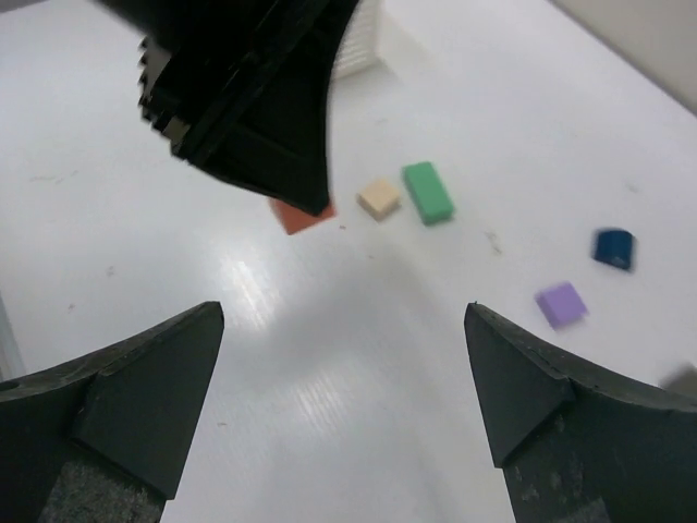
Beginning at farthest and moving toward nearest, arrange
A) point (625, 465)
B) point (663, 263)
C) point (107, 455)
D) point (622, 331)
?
point (663, 263), point (622, 331), point (107, 455), point (625, 465)

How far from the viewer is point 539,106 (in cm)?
47.6

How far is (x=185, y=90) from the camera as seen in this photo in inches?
5.84

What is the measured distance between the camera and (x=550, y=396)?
8.3cm

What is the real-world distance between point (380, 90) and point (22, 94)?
381mm

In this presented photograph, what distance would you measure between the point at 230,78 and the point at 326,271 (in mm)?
237

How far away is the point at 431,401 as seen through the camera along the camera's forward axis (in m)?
0.328

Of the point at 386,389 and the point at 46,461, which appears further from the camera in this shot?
the point at 386,389

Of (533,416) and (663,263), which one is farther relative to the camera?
(663,263)

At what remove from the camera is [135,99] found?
1.477 ft

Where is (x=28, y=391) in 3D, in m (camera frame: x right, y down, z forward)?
(-0.056, 0.023, 0.072)

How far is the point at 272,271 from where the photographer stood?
0.370m

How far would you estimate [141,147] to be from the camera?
16.64 inches

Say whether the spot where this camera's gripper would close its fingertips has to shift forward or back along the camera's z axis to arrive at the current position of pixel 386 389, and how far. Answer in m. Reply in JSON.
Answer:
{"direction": "forward", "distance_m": 0.181}

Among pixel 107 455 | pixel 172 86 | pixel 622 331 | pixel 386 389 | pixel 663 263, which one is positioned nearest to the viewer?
pixel 107 455

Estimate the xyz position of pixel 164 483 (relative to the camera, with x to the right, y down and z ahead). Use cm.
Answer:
(-4.9, 5.7, 10.7)

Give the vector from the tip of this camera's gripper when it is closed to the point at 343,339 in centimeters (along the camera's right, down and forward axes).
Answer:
(-0.6, 4.6, 19.7)

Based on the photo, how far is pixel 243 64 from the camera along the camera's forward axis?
14.6 centimetres

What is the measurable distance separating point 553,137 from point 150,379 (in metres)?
0.467

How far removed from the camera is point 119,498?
88 mm

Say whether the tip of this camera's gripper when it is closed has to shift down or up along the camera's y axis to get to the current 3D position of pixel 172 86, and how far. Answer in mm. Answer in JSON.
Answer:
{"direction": "up", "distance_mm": 78}

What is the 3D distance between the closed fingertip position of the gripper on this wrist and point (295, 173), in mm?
79

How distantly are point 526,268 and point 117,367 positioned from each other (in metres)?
0.358

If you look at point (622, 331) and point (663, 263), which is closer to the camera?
point (622, 331)

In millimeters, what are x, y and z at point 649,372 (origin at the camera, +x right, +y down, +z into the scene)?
(239, 93, 346)

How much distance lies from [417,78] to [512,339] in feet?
1.447

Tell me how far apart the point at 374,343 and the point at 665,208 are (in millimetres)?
325
